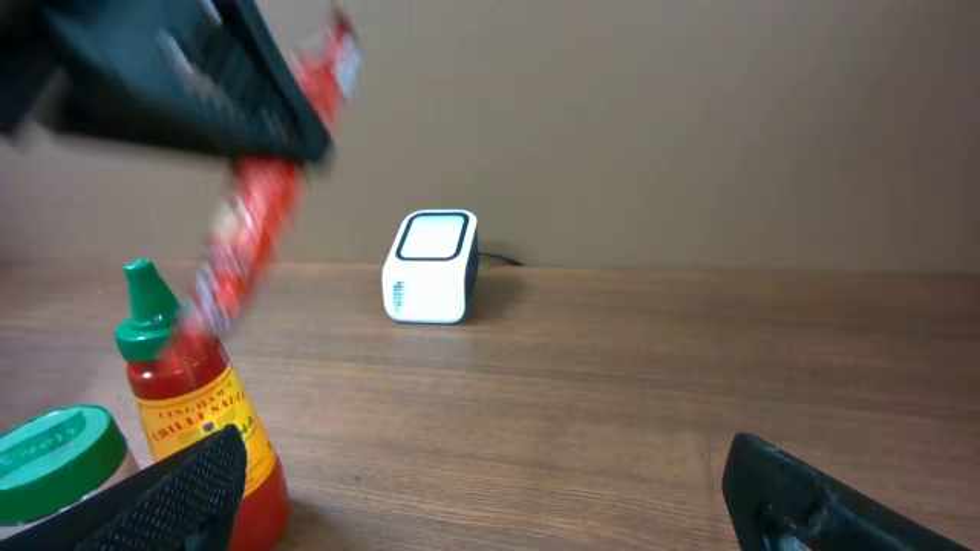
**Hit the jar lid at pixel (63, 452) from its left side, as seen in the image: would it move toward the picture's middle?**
yes

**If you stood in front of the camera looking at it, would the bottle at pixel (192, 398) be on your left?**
no

